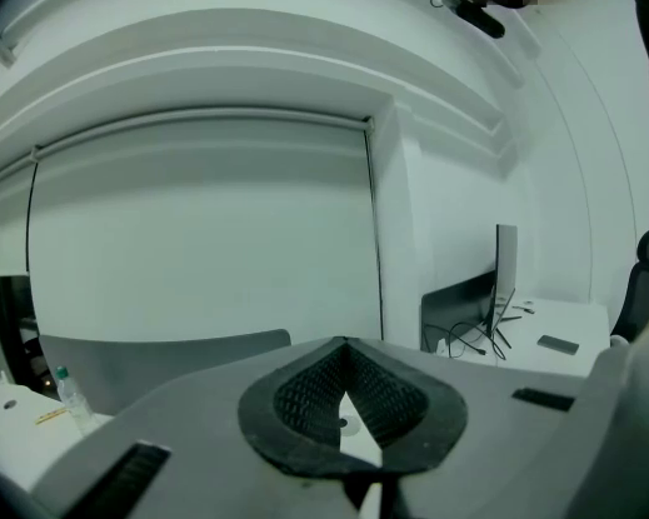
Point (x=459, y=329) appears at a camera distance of 64.2 centimetres.
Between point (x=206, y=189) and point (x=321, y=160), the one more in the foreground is point (x=206, y=189).
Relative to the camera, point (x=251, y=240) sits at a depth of 66.1 centimetres.
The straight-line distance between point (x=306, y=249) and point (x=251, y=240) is 20.5 centimetres.
